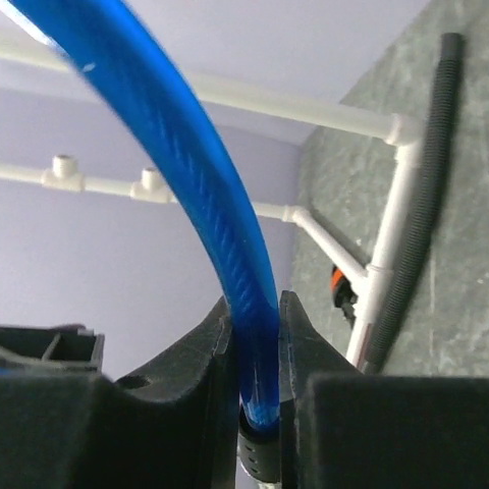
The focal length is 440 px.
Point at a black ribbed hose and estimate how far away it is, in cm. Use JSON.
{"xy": [429, 188], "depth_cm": 45.3}
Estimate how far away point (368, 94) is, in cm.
67.1
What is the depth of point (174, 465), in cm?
5.8
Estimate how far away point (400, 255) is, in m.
0.484
